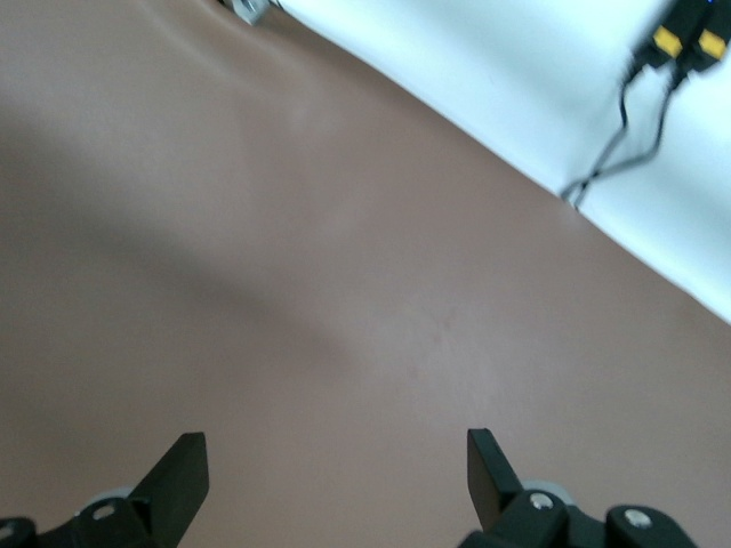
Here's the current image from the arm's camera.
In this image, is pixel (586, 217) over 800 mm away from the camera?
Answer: nope
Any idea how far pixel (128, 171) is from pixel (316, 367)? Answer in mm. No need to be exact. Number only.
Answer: 313
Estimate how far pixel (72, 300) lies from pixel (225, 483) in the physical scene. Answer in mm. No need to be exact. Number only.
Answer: 266
